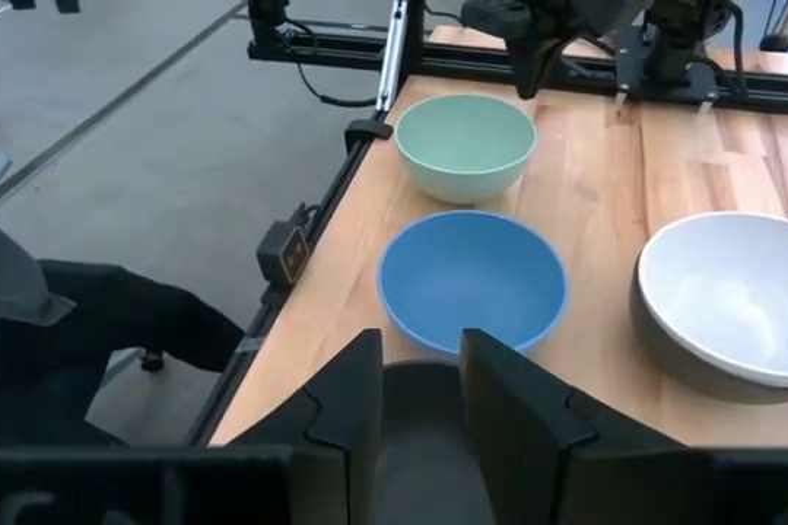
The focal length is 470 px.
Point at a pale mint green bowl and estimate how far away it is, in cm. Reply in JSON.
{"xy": [466, 136], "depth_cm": 56.2}
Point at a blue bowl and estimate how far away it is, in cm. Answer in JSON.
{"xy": [469, 271], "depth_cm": 44.8}
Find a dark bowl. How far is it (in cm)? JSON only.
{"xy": [431, 493], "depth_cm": 30.5}
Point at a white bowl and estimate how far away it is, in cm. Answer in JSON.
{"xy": [744, 274], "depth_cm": 39.2}
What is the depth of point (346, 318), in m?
0.444
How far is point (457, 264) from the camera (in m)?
0.449
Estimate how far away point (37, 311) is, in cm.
79.1
